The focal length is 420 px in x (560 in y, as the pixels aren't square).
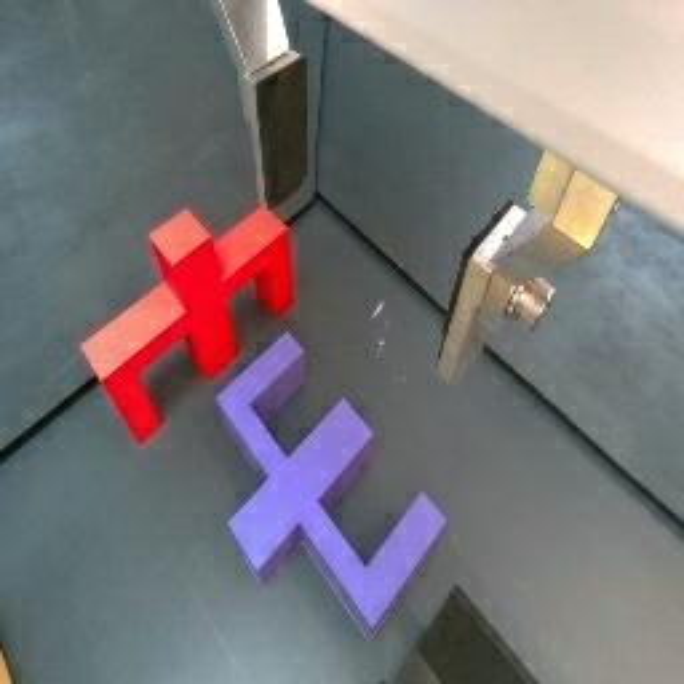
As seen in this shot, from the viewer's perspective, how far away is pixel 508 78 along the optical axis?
63 millimetres

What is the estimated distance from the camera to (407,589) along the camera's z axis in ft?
0.887

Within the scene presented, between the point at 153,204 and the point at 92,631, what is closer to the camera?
the point at 92,631

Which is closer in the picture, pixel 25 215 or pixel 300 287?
pixel 25 215

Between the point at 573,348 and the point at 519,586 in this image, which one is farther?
the point at 573,348

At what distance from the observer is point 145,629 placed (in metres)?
0.258

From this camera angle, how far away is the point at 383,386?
0.341 m

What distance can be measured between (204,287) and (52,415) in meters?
0.156

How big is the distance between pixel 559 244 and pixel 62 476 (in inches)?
13.32

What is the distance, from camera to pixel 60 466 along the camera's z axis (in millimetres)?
308

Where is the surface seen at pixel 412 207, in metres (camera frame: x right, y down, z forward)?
(0.073, -0.096, 0.387)

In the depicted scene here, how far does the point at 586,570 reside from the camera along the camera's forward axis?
27.6 centimetres

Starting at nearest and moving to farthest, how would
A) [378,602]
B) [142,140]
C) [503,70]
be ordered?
1. [503,70]
2. [378,602]
3. [142,140]

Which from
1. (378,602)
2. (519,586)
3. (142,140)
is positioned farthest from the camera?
(142,140)

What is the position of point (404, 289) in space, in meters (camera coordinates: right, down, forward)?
(0.066, -0.038, 0.388)

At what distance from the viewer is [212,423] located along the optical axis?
12.80 inches

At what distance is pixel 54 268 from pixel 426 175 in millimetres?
313

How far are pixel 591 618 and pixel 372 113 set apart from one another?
0.357m

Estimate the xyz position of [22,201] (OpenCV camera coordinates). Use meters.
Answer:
(-0.227, -0.079, 0.303)

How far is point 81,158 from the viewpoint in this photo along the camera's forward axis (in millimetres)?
321

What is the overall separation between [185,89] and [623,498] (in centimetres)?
42.5

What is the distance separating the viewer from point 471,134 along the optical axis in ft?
1.177

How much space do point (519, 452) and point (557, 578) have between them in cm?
6.9
